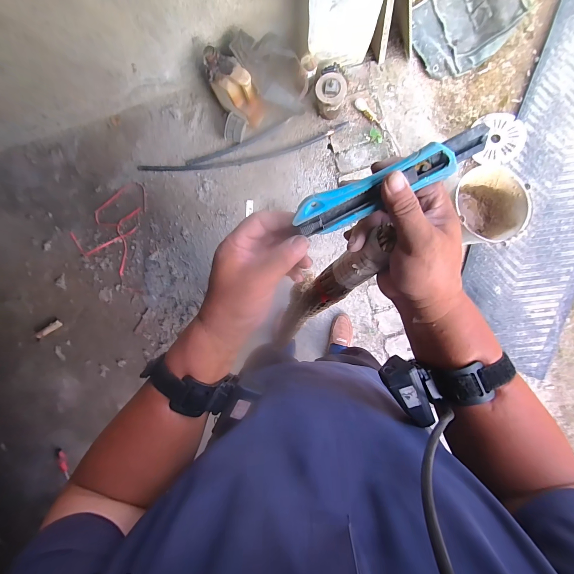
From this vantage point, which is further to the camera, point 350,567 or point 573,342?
point 573,342

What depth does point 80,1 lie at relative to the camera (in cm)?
78.7

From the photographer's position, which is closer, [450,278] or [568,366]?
[450,278]

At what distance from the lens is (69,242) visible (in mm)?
1288

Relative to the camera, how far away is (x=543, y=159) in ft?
4.028

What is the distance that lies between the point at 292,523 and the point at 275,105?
127.2 centimetres

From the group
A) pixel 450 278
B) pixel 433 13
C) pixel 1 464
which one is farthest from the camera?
pixel 1 464

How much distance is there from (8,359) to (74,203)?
0.810 metres

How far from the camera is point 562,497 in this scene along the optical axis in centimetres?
21.7

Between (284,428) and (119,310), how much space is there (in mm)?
1317

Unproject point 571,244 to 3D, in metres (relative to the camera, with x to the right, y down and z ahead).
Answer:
(1.279, -0.193, 1.228)

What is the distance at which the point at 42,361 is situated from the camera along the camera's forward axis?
4.269ft

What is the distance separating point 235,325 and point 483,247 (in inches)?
54.58

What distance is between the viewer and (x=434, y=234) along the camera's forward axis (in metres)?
0.216

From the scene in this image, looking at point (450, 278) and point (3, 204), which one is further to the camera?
point (3, 204)

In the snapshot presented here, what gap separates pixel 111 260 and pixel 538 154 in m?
2.006

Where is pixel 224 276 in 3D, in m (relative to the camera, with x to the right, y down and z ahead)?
(-0.057, -0.010, 0.250)

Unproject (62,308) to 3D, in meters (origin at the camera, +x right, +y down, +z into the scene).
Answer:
(-1.065, 0.103, 1.302)

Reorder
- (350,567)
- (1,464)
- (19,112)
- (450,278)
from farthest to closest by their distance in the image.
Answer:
(1,464) > (19,112) > (450,278) > (350,567)

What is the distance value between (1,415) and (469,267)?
2313mm

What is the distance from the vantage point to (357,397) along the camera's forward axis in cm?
32.8

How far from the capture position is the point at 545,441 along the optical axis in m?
0.232

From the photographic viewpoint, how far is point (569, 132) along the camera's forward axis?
122.4cm
